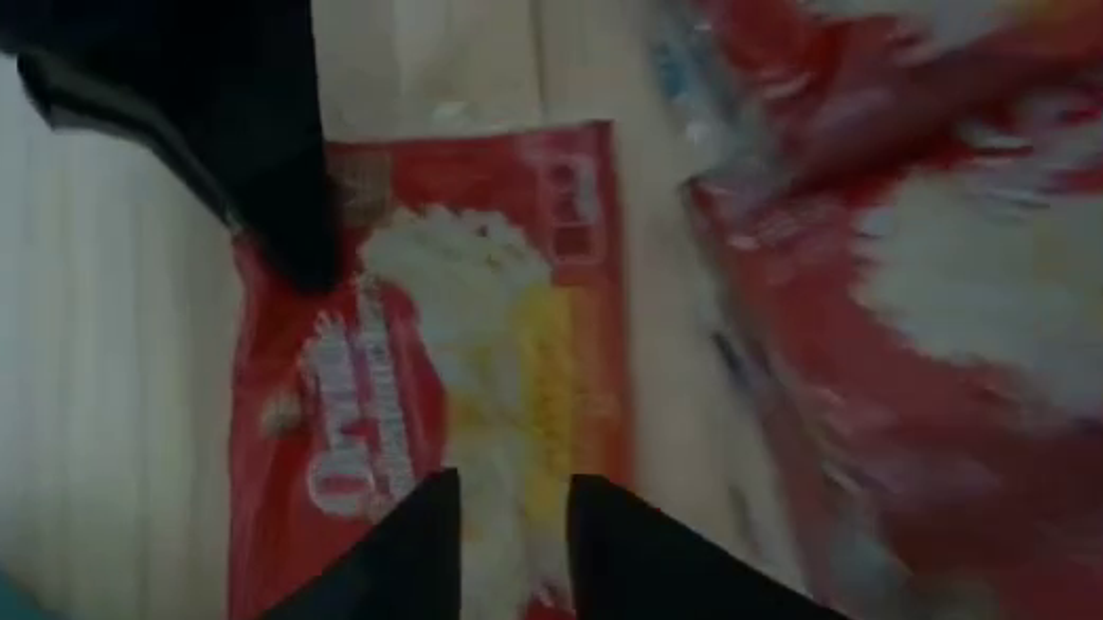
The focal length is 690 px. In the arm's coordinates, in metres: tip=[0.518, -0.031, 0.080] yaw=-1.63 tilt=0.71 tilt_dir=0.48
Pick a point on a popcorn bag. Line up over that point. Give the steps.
Popcorn bag: at (418, 373)
Spot straight below the gripper: (614, 525)
Gap right in the image ≈ -0.039 m
Gap up in the image ≈ 0.036 m
Image right, in the arm's axes = (cos(yaw), sin(yaw)) = (cos(-1.63), sin(-1.63)) = (-0.059, -0.998)
Image up, in the arm's axes = (-sin(yaw), cos(yaw)) = (0.998, -0.059)
Move = gap right * image right + gap up * image up = -0.039 * (-0.059, -0.998) + 0.036 * (0.998, -0.059) = (0.038, 0.037) m
Goal = tip + move = (0.518, -0.031) + (0.038, 0.037) = (0.556, 0.006) m
Length of the move = sqrt(0.038^2 + 0.037^2) = 0.053 m
Lined up before moving (within 0.02 m)? 0.053 >= 0.02, so no
